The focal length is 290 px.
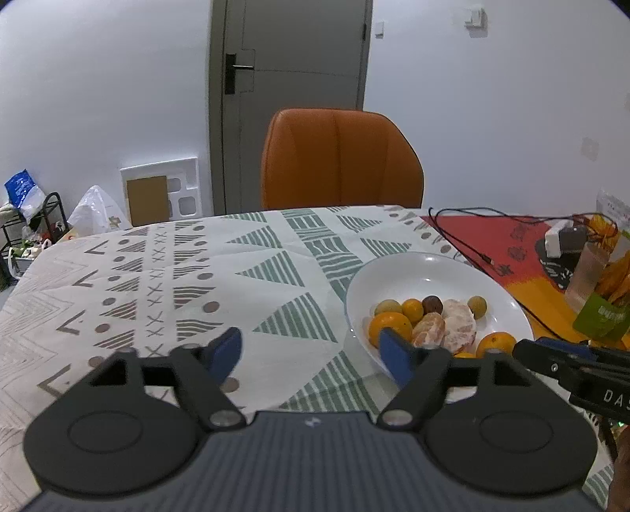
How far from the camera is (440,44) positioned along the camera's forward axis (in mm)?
869

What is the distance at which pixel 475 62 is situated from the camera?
74.7cm

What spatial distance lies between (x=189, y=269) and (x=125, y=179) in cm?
142.6

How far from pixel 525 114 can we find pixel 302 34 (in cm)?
122.2

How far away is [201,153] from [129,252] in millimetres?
1295

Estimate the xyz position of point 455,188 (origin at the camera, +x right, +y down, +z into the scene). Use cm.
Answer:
(56.6, -29.7, 103.2)

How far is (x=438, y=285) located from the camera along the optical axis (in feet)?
1.07

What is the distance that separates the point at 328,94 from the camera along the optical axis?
58.38 inches

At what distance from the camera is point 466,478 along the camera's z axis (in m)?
0.04

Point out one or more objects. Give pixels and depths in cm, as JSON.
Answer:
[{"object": "tabletop", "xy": [165, 275], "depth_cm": 32.4}]

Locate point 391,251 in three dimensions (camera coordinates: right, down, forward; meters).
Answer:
(0.113, -0.016, 0.409)

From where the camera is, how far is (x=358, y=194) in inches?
31.96

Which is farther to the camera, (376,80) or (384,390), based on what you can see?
(376,80)

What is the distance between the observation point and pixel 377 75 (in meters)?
1.36

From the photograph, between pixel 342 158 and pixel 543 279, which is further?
pixel 342 158

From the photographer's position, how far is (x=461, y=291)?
0.32m

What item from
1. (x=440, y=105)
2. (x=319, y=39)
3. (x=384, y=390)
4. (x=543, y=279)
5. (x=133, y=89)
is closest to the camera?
(x=384, y=390)

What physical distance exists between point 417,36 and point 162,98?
1.31m
